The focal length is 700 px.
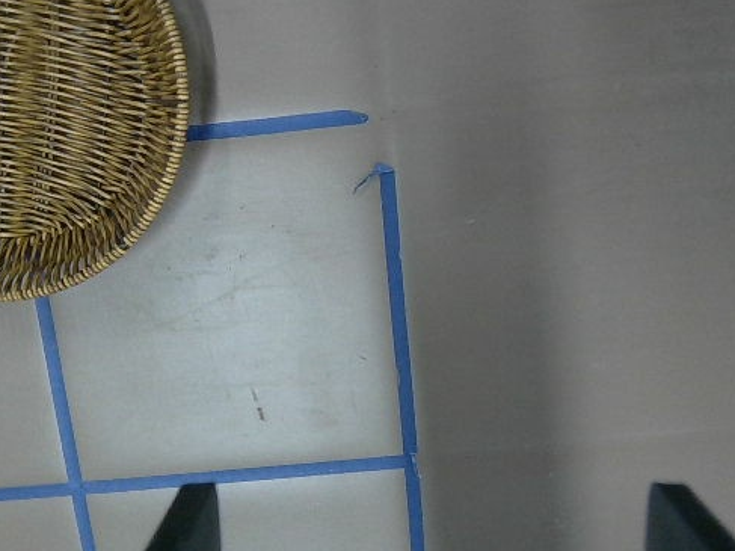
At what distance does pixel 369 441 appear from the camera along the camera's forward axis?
0.48 metres

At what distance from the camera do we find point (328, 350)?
473 millimetres

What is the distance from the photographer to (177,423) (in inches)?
19.00

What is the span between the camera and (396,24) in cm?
43.3

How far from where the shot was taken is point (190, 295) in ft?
1.53

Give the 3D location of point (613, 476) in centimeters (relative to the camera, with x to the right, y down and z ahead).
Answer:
(17.1, 14.0, 48.9)

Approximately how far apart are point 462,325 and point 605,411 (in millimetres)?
117

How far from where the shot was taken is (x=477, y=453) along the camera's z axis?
19.13 inches

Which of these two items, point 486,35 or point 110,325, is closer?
point 486,35

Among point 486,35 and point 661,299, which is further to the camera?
point 661,299

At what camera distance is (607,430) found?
1.582 feet

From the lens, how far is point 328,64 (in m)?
0.44

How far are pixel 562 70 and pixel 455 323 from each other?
176mm

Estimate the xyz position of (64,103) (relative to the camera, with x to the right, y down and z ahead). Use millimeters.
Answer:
(-190, -108, 436)

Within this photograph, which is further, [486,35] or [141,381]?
[141,381]

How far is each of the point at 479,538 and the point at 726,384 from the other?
0.20 meters

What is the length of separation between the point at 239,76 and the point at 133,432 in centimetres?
25.2

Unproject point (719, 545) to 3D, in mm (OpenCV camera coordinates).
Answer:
(61, 47, 121)

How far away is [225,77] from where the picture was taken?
1.441 feet

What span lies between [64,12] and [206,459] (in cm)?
30.6

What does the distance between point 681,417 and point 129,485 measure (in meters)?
0.39
